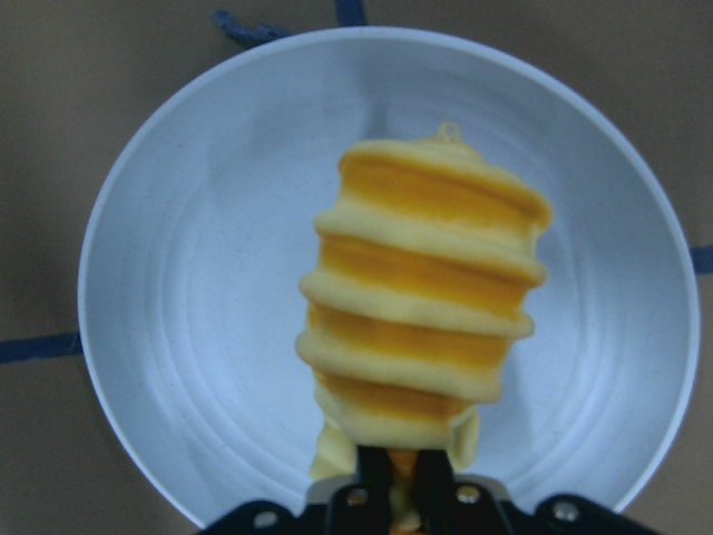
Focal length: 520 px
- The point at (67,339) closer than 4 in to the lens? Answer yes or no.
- No.
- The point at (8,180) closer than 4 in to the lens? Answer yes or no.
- No.
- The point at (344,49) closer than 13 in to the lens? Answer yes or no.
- Yes.
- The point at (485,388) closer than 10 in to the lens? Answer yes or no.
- Yes.
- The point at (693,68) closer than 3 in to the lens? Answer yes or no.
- No.
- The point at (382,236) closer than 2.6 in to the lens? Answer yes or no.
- No.
